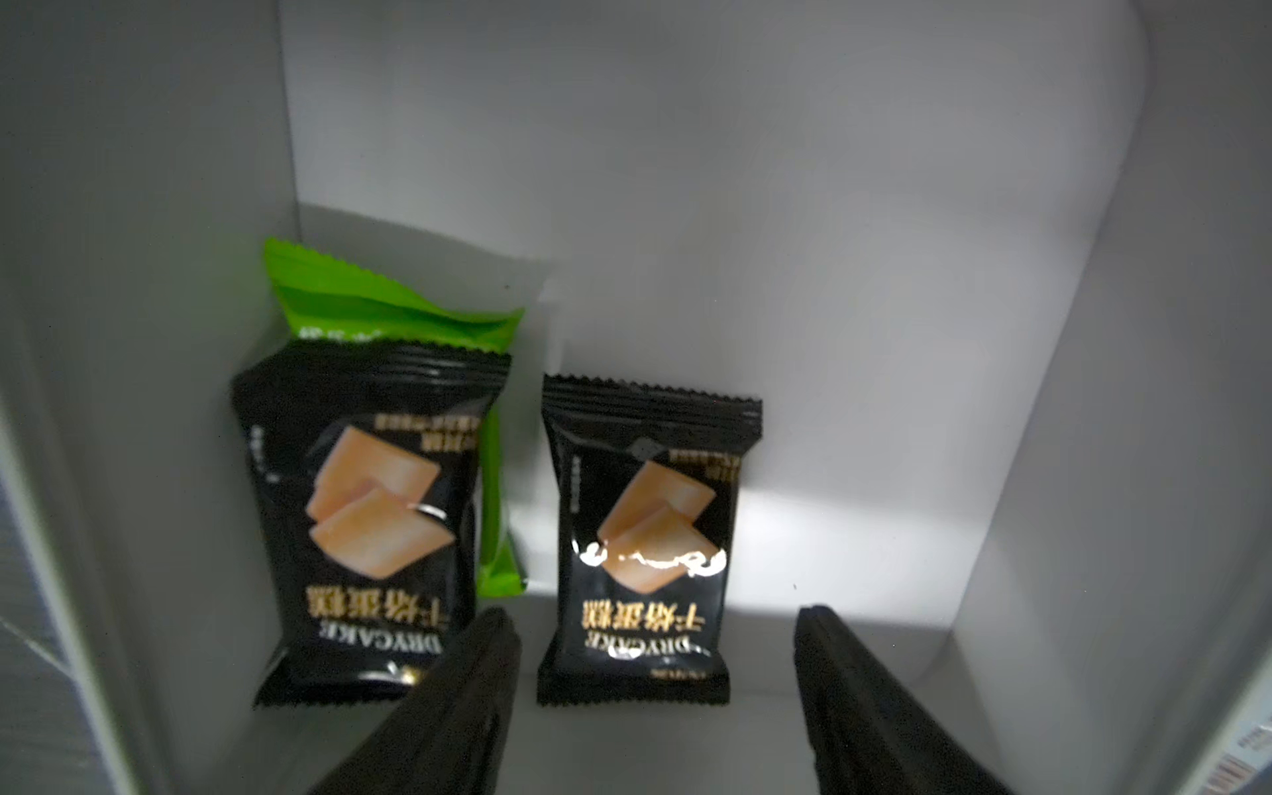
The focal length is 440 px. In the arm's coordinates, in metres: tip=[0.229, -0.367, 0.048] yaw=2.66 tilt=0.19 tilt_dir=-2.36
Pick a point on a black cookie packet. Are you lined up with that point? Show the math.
Black cookie packet: at (644, 544)
Going straight down, the gripper lands at: (636, 581)
Offset right in the image ≈ 0.002 m
Offset up in the image ≈ 0.010 m
Image right, in the arm's axes = (cos(yaw), sin(yaw)) = (cos(2.66), sin(2.66)) = (-0.886, 0.463)
Image up, in the arm's axes = (-sin(yaw), cos(yaw)) = (-0.463, -0.886)
Move = offset right · image right + offset up · image up = 0.002 · (-0.886, 0.463) + 0.010 · (-0.463, -0.886) = (-0.006, -0.008) m
New position = tip + move = (0.229, -0.367) + (-0.006, -0.008) = (0.223, -0.375) m
Distance to move = √((-0.006)² + (-0.008)²) = 0.010 m
Lined up (within 0.02 m)? 0.010 < 0.02, so yes
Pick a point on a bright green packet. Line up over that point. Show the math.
Bright green packet: at (386, 303)
Going straight down, the gripper lands at: (636, 581)
Offset right in the image ≈ -0.053 m
Offset up in the image ≈ 0.065 m
Image right, in the arm's axes = (cos(yaw), sin(yaw)) = (cos(2.66), sin(2.66)) = (-0.886, 0.463)
Image up, in the arm's axes = (-sin(yaw), cos(yaw)) = (-0.463, -0.886)
Move = offset right · image right + offset up · image up = -0.053 · (-0.886, 0.463) + 0.065 · (-0.463, -0.886) = (0.017, -0.082) m
New position = tip + move = (0.229, -0.367) + (0.017, -0.082) = (0.246, -0.449) m
Distance to move = √(0.017² + (-0.082)²) = 0.084 m
Lined up to begin with (within 0.02 m)? 0.084 ≥ 0.02, so no
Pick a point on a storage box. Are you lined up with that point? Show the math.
Storage box: at (860, 344)
Going straight down, the gripper lands at: (636, 581)
Offset right in the image ≈ 0.056 m
Offset up in the image ≈ 0.054 m
Image right, in the arm's axes = (cos(yaw), sin(yaw)) = (cos(2.66), sin(2.66)) = (-0.886, 0.463)
Image up, in the arm's axes = (-sin(yaw), cos(yaw)) = (-0.463, -0.886)
Move = offset right · image right + offset up · image up = 0.056 · (-0.886, 0.463) + 0.054 · (-0.463, -0.886) = (-0.075, -0.022) m
New position = tip + move = (0.229, -0.367) + (-0.075, -0.022) = (0.154, -0.389) m
Distance to move = √((-0.075)² + (-0.022)²) = 0.078 m
Lined up (within 0.02 m)? 0.078 ≥ 0.02, so no
